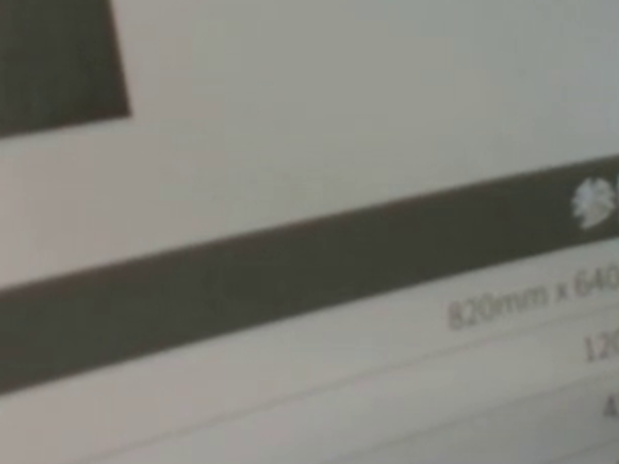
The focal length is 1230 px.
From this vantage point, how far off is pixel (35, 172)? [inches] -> approximately 3.7 in
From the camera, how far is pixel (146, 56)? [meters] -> approximately 0.095 m
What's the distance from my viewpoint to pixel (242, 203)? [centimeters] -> approximately 9.8 cm
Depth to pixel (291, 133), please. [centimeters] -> approximately 9.9 cm
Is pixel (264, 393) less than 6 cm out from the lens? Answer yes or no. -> no
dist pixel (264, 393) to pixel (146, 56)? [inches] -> approximately 1.1 in
